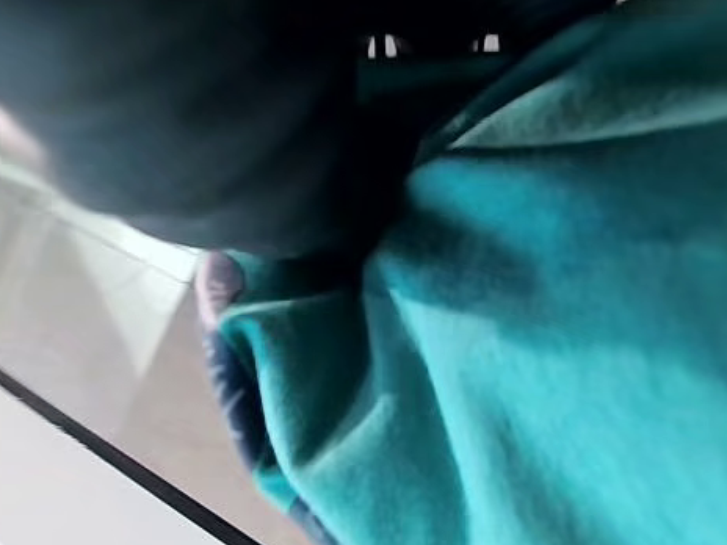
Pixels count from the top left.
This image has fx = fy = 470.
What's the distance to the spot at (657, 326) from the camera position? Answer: 7.6 centimetres
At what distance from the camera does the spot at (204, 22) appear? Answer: 5.9 centimetres
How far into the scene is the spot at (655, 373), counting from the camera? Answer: 7.5 centimetres
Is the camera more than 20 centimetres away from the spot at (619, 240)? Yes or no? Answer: no
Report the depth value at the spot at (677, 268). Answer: 7.8 centimetres
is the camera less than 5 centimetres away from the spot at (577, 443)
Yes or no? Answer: no
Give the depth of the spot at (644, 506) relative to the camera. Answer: 7.1 centimetres
